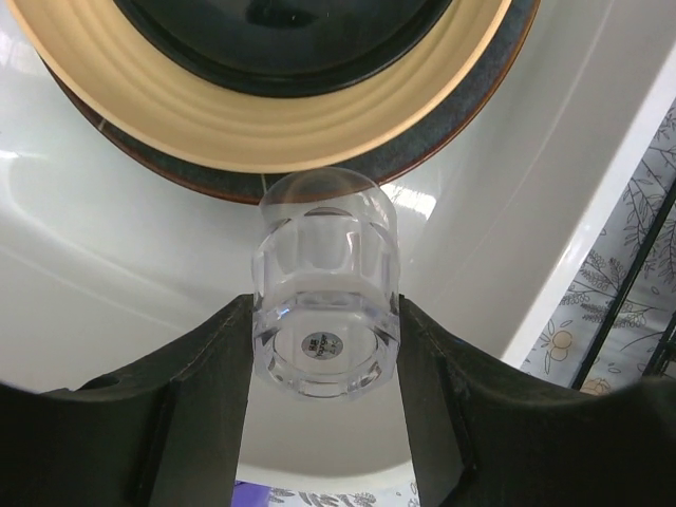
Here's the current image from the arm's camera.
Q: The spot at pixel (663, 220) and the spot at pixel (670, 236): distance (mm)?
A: 9 mm
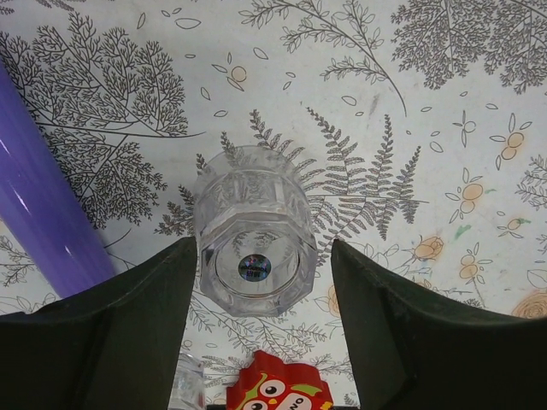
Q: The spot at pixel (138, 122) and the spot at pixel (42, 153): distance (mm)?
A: 45 mm
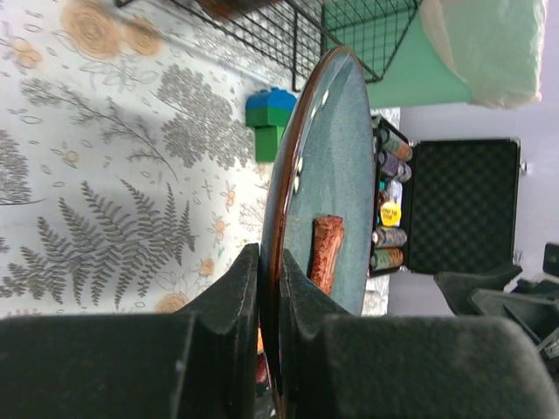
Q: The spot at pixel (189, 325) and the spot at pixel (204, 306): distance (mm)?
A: 44 mm
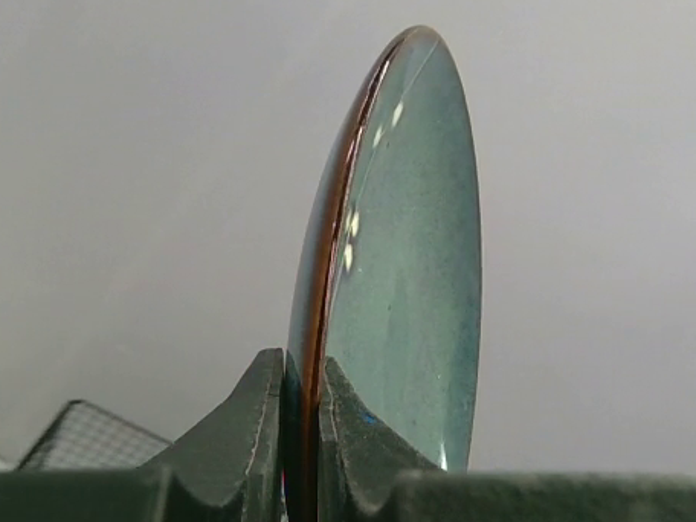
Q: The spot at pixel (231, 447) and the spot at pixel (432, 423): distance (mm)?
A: 189 mm
